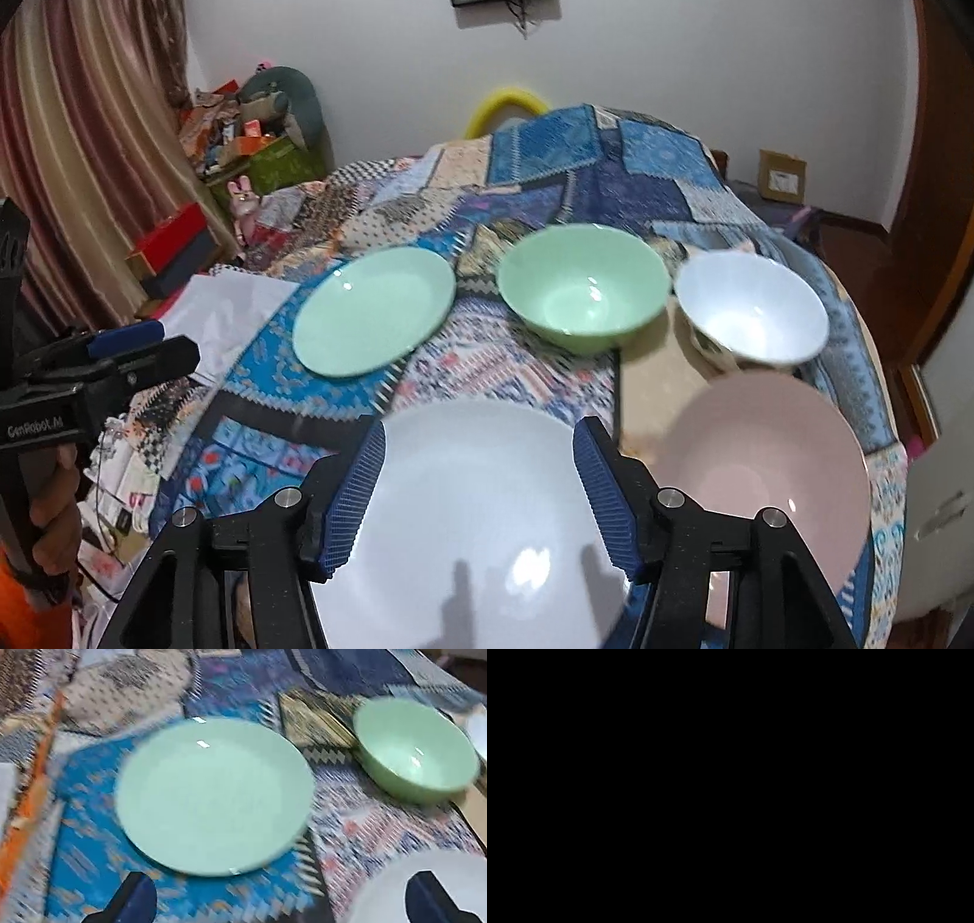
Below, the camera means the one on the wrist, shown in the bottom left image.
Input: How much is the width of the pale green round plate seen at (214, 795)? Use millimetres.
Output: 186 mm.
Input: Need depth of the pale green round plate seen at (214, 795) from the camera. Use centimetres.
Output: 33.7 cm.
